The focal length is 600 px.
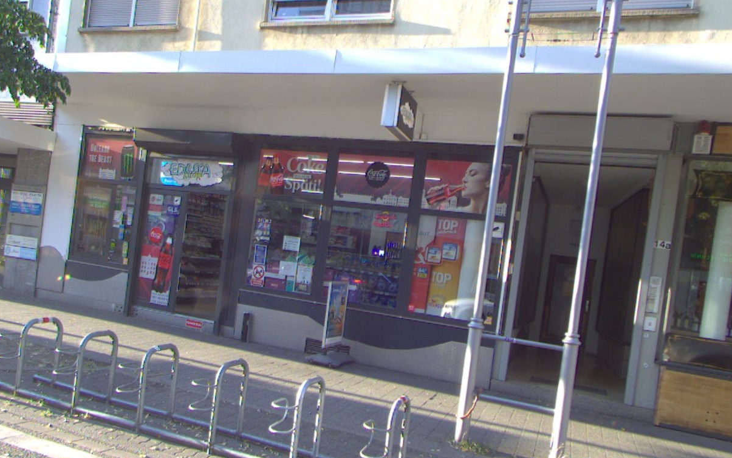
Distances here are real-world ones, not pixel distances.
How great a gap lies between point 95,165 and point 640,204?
31.7 feet

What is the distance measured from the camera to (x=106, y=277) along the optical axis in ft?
34.8

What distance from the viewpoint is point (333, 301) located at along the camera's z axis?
28.1 ft

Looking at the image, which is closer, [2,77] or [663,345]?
[2,77]

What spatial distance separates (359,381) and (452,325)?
160 centimetres

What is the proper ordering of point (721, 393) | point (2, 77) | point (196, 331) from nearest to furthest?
point (2, 77) < point (721, 393) < point (196, 331)

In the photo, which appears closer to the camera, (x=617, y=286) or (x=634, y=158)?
(x=634, y=158)

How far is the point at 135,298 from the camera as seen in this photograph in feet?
34.2

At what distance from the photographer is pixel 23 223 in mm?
11275

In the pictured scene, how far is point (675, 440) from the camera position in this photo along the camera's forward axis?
694 centimetres

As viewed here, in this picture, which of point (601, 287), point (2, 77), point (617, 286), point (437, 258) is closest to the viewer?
point (2, 77)

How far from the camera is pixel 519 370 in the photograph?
9485 mm

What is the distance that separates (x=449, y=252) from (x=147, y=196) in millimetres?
5498

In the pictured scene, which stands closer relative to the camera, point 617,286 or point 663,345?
point 663,345

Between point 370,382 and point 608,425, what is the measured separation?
2909 millimetres

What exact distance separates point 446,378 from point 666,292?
2.98 m

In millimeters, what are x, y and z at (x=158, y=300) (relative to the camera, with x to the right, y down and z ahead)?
(-3659, 1207, 10255)

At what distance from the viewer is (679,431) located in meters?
7.44

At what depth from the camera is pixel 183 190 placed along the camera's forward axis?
33.5ft

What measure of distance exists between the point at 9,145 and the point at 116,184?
8.06ft

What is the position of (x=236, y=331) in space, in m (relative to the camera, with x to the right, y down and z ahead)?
(-2.13, 1.62, 9.64)

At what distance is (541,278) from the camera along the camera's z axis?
13493mm

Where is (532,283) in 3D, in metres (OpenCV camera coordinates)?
(3.66, 1.18, 13.52)
